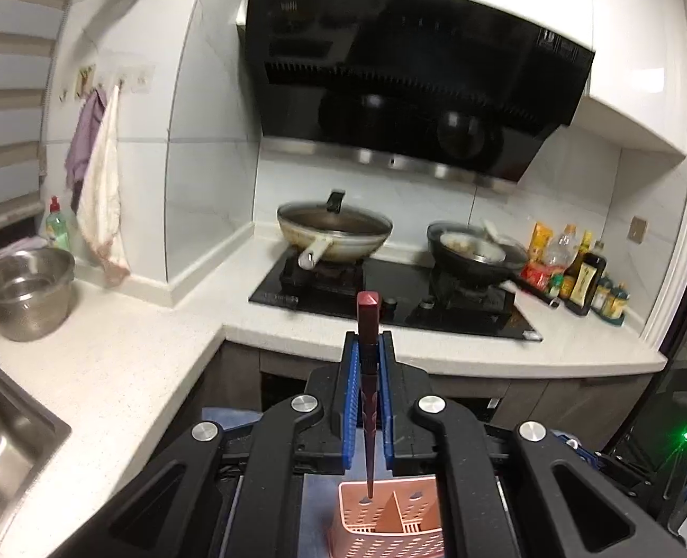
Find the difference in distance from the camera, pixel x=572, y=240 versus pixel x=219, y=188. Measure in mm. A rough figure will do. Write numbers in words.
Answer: One hundred eighty-eight millimetres.
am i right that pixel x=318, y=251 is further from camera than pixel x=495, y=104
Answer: No.
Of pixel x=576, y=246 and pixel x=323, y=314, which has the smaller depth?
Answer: Pixel x=323, y=314.
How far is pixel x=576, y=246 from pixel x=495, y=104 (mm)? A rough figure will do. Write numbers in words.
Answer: Six hundred fifty-six millimetres.
